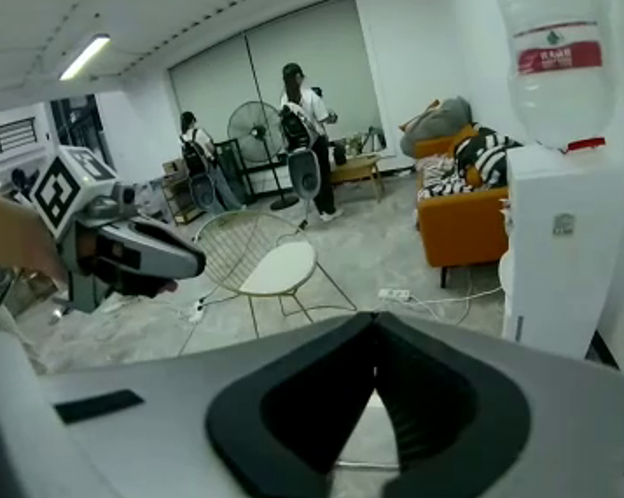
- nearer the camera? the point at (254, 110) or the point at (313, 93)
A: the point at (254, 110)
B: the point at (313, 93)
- B
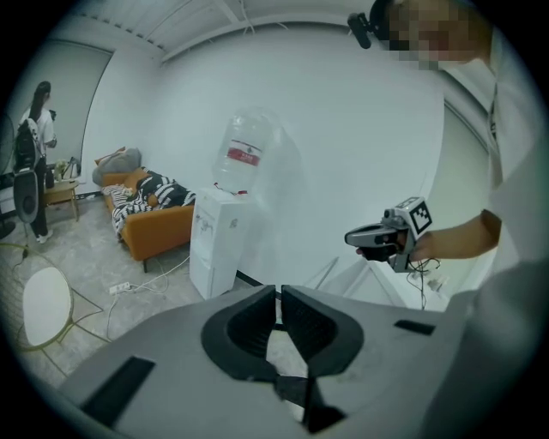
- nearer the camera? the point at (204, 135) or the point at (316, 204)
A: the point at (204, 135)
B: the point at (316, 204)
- B
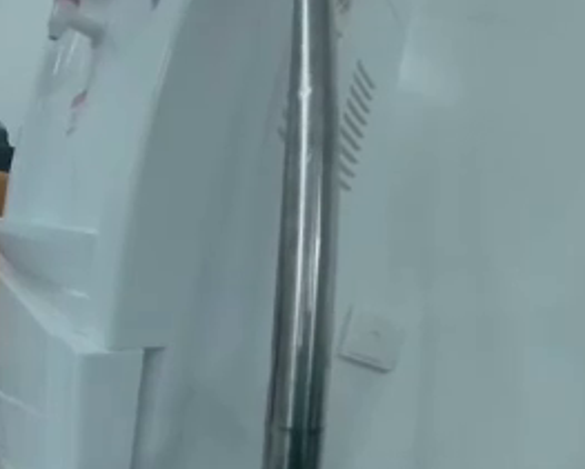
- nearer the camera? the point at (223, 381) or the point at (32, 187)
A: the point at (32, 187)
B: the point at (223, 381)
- B
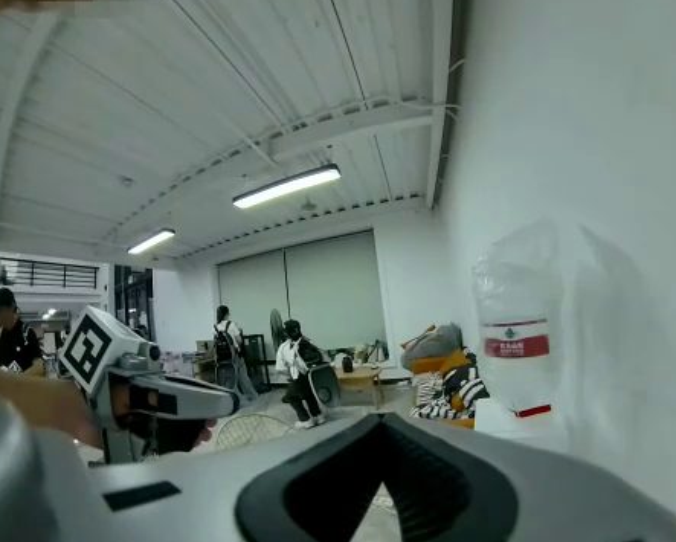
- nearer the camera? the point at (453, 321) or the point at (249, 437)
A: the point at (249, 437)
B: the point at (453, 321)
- A
